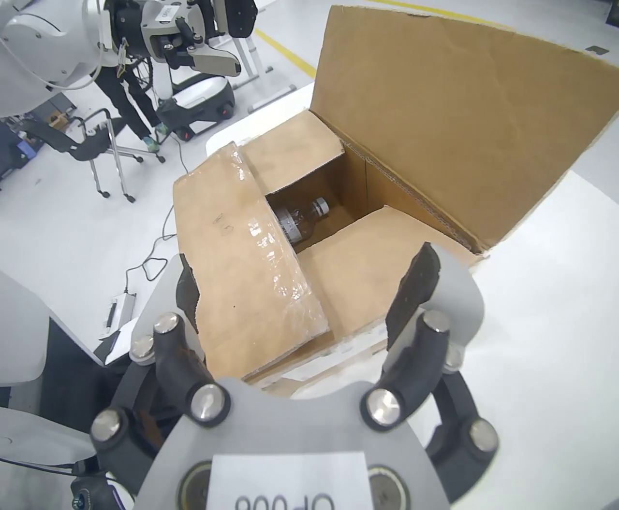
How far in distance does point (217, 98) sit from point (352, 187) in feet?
7.250

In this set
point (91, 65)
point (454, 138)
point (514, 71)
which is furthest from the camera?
point (91, 65)

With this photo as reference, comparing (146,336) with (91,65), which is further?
(91,65)

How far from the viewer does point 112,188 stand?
7.003 feet

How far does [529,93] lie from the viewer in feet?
0.394

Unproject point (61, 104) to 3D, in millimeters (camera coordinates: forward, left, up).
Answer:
(2840, 3168, 1947)

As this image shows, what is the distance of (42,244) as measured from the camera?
2.001m

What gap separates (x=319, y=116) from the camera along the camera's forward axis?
0.325 meters

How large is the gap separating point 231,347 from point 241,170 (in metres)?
0.223

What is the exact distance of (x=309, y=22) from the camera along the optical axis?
290.1cm

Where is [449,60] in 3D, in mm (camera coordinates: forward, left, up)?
(158, -112, 140)

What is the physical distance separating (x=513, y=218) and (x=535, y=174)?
2.8 centimetres

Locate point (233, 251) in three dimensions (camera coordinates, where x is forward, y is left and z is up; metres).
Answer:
(0.235, 0.067, -0.003)

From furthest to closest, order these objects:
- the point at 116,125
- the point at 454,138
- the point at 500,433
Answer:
the point at 116,125 > the point at 500,433 > the point at 454,138

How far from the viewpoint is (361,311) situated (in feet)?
0.576

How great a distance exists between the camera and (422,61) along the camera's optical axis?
0.176 m

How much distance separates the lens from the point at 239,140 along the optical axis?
0.685 meters

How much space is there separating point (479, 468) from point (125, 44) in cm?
42.0

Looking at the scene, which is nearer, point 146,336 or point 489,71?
point 146,336

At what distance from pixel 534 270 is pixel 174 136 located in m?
2.743

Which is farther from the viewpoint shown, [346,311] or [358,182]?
[358,182]

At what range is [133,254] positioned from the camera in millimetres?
1614
